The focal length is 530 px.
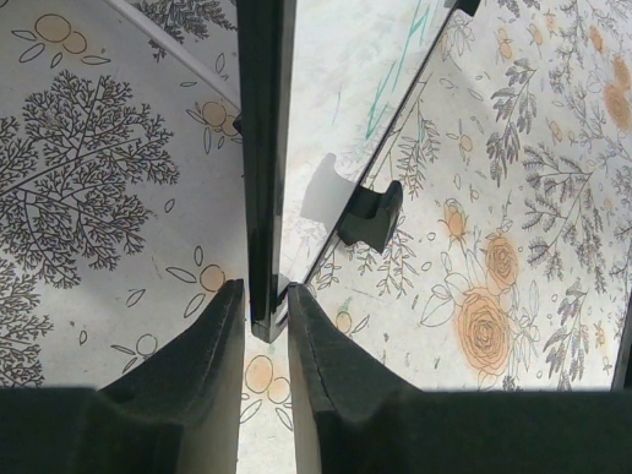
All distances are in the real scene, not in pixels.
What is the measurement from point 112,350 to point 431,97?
204mm

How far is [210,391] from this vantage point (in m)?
0.073

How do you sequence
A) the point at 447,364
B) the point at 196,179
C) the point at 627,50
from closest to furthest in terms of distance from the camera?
the point at 196,179 → the point at 447,364 → the point at 627,50

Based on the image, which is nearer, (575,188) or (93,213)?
(93,213)

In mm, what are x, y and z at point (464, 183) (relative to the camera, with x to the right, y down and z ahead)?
(76, -28, 278)

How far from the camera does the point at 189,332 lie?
0.333 ft

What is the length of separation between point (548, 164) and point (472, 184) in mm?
84

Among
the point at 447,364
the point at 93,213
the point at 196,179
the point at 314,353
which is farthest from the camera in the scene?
the point at 447,364

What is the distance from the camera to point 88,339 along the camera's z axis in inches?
5.89

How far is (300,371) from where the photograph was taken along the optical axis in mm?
85

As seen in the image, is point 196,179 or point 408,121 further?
point 408,121

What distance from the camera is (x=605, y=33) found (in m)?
0.442

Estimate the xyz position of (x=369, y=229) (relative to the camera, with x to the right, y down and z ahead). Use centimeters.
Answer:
(2.0, -0.3, 20.1)

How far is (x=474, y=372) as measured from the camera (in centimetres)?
25.1

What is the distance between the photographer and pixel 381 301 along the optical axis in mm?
224

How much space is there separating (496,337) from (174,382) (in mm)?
220

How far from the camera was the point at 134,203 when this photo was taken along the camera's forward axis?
166 millimetres

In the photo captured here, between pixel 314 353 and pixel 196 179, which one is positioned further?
pixel 196 179

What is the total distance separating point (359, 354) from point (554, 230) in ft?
0.868

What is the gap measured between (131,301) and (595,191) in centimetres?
32.4

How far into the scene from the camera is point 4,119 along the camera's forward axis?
147mm

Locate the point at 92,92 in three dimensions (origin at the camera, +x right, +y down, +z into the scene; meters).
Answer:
(-0.073, -0.047, 0.165)

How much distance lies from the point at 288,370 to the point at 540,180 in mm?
214
